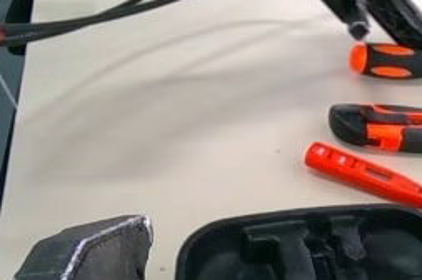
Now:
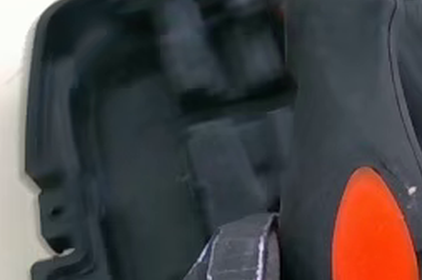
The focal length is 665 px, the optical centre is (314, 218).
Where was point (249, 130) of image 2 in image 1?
out of view
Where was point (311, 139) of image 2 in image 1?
moved
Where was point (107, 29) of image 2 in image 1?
[231, 256]
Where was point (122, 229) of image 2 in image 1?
out of view
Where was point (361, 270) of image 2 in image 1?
out of view
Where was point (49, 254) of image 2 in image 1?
out of view
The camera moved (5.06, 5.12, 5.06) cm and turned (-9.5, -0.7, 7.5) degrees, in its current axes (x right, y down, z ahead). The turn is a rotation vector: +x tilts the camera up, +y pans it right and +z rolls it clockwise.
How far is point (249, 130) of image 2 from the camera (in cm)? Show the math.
Same point in image 1: out of view, so can't triangulate
Depth by eye ≈ 24.8 cm
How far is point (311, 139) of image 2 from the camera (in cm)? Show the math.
Same point in image 1: it moved, so can't triangulate
Depth by eye ≈ 9.5 cm
